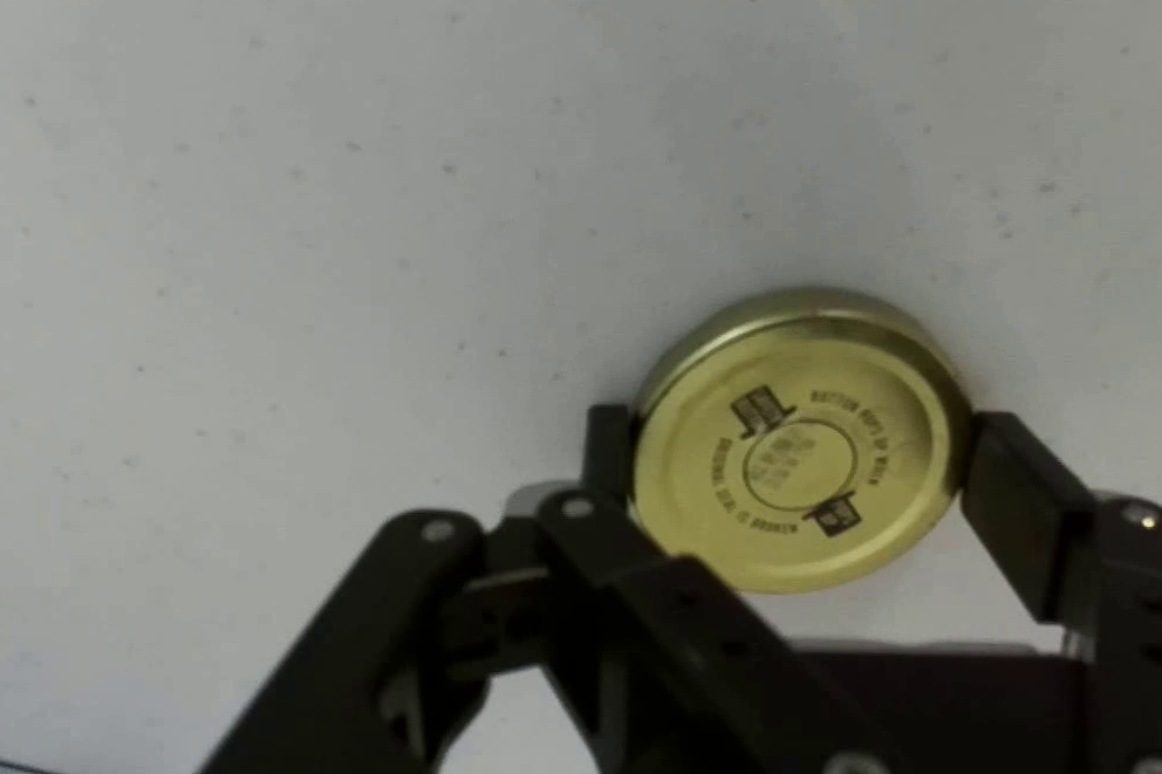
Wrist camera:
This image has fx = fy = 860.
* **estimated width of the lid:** 2.4 inches
